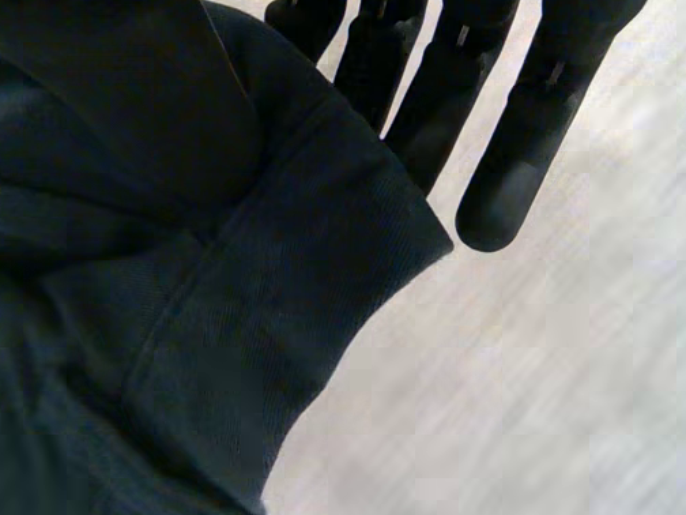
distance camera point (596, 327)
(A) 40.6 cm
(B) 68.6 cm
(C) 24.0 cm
A
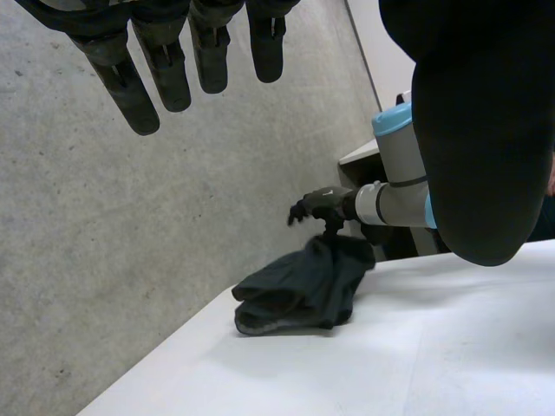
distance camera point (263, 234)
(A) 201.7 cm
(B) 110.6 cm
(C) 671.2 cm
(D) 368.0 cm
B
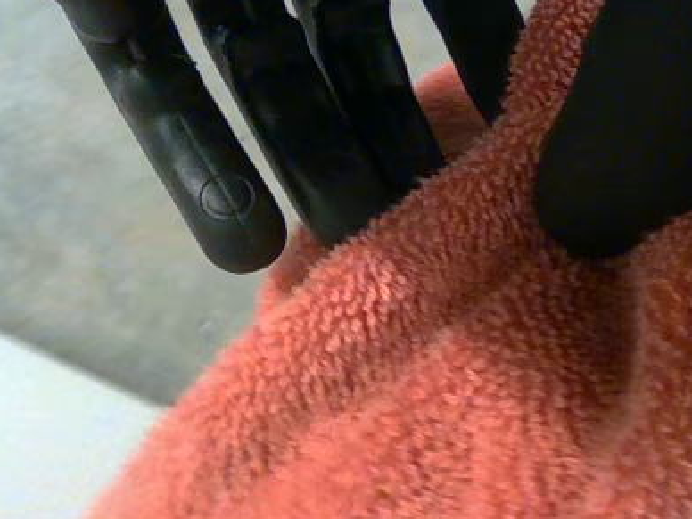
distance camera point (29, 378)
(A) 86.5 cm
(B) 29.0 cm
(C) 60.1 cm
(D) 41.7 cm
D
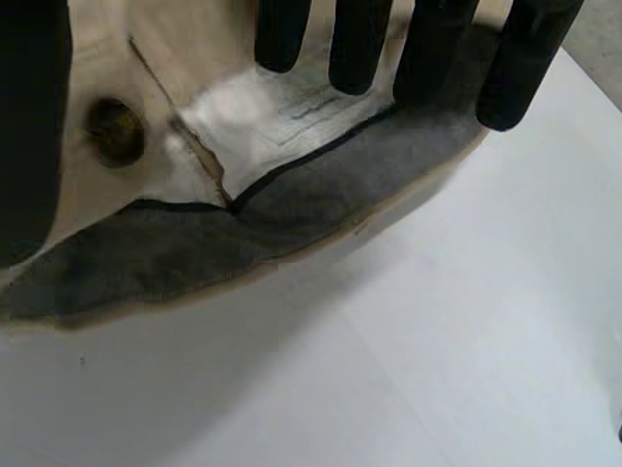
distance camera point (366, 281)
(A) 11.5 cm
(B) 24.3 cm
B
